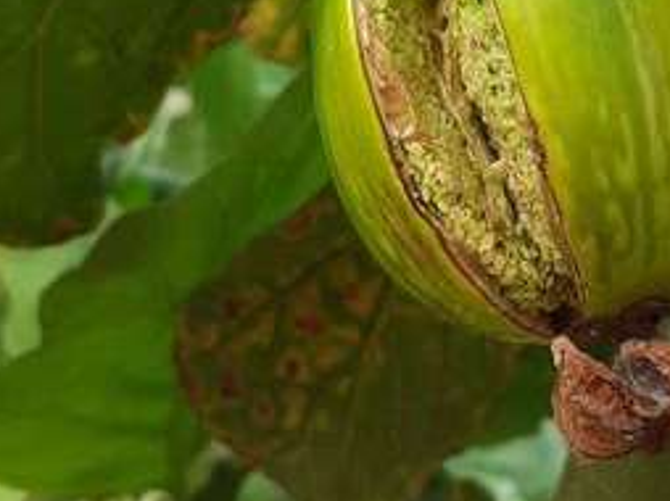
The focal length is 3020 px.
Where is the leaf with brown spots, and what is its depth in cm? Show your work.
Position in the image: (333, 370)
Edge pixels: (212, 286), (452, 452)
Size in pixels = √((452 − 212)² + (452 − 286)²) = 292 px
Actual size ≈ 4.7 cm
Depth = focal length × actual size ÷ size in pixels = 3020 × 4.7 ÷ 292 = 48.6 cm
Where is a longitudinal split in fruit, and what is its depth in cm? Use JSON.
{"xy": [462, 114], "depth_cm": 33.9}
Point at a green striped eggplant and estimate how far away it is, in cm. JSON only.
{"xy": [571, 75], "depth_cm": 33.0}
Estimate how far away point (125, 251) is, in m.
0.47
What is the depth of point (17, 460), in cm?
50.6
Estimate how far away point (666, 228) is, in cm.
33.3
